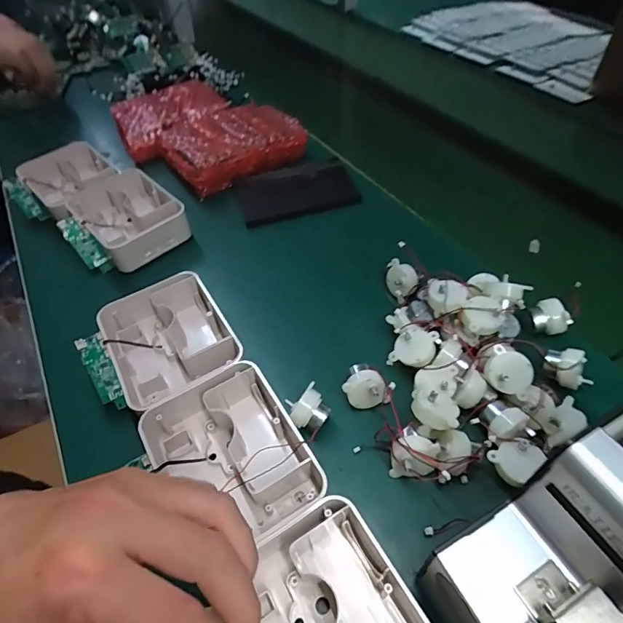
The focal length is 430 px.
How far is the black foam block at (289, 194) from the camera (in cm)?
55.4
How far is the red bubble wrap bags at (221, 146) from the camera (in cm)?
64.5
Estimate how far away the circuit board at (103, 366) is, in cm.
37.0
